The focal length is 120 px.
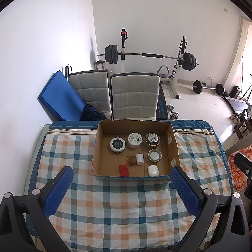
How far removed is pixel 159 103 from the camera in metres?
1.65

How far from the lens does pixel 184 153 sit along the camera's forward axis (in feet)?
1.79

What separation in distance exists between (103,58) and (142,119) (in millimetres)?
1552

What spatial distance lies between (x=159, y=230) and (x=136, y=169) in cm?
29.4

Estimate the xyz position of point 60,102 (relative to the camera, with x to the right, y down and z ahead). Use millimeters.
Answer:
(-473, -178, 764)

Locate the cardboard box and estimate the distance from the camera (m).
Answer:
[176, 153], 0.456 m

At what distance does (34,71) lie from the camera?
1.662 ft

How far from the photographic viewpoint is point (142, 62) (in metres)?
1.97

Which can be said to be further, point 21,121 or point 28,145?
point 28,145

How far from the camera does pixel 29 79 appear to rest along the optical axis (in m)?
0.48

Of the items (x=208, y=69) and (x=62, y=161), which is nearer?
(x=62, y=161)

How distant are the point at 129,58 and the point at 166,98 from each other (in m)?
0.98

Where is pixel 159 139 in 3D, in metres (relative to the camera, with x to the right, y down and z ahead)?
(0.175, 0.066, 0.594)

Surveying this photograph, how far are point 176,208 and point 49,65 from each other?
1.13m

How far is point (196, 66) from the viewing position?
6.423ft

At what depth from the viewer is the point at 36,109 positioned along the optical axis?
1.929 feet

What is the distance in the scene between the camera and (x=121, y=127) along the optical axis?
56.3 centimetres

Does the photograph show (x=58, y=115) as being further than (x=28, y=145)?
Yes
